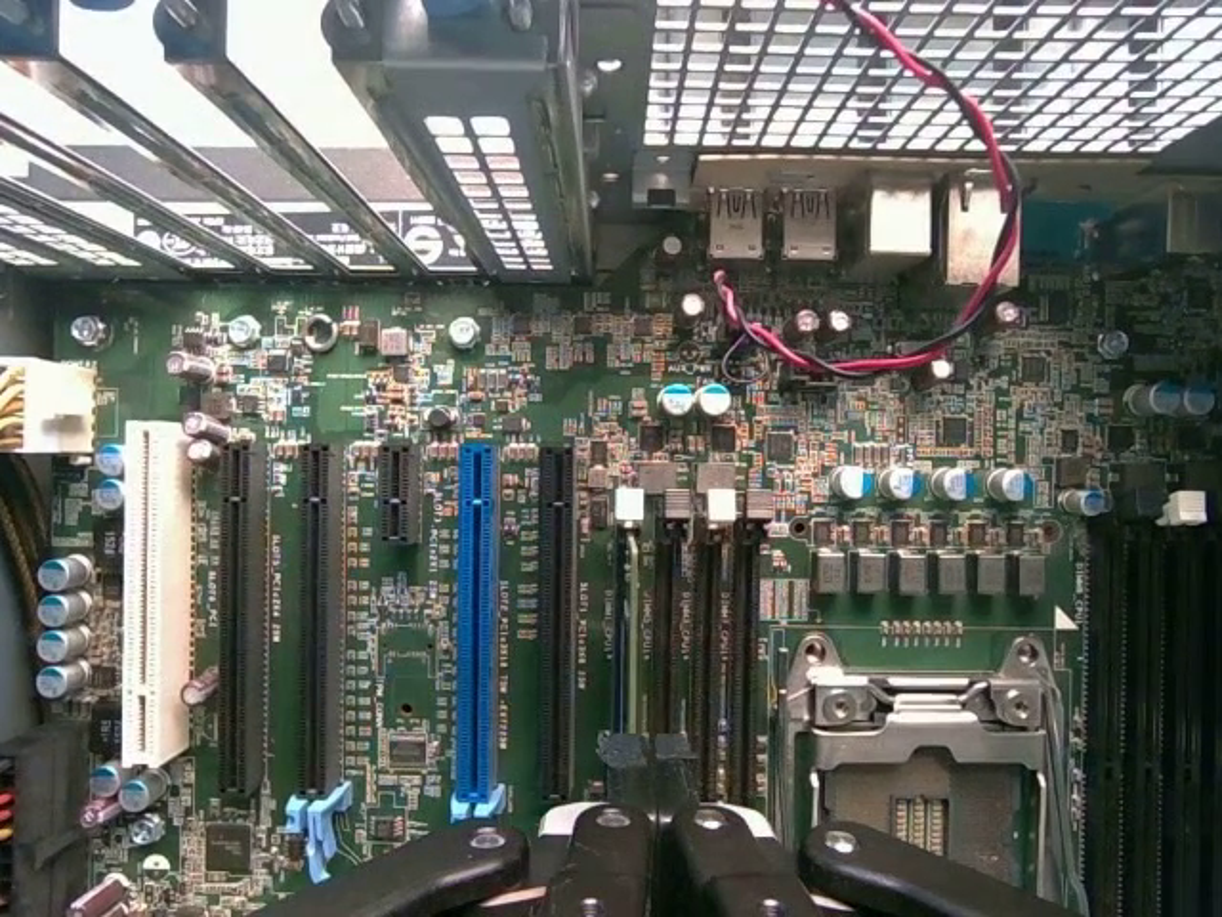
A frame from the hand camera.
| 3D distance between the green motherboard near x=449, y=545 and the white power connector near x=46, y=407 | 10 cm |
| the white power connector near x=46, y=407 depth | 18 cm |
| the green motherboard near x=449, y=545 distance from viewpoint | 20 cm |
